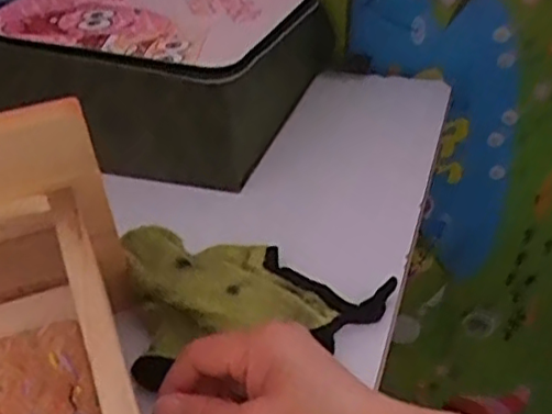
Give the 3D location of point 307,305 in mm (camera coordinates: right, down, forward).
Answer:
(18, 57, 411)

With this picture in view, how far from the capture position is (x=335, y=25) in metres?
0.68

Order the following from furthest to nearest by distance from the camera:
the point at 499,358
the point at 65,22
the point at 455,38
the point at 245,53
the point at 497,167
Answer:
the point at 499,358 > the point at 497,167 > the point at 455,38 > the point at 65,22 > the point at 245,53

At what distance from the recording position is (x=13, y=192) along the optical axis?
1.191ft

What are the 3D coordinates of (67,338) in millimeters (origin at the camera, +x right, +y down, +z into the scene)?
(-97, 62, 340)

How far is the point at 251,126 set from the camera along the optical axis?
0.56 meters

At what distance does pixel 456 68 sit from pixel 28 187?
0.43 metres

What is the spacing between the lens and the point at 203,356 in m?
0.35

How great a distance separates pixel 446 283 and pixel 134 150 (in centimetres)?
43.3

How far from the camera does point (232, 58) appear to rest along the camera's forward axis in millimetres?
494

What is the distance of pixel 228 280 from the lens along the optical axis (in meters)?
0.42

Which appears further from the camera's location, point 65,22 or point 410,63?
point 410,63

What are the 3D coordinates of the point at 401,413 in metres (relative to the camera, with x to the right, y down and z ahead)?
(0.061, 0.101, 0.337)

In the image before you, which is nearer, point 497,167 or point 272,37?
point 272,37

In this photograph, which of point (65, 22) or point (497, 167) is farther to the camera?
point (497, 167)

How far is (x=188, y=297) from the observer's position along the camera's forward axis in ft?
1.35

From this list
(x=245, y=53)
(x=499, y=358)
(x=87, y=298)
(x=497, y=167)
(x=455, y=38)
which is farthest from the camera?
(x=499, y=358)

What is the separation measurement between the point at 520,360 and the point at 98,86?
611mm

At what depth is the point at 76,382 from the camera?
0.33 m

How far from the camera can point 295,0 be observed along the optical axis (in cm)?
56.4

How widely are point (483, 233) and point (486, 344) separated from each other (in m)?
0.17

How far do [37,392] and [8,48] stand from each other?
12.34 inches

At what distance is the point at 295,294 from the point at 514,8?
1.227ft
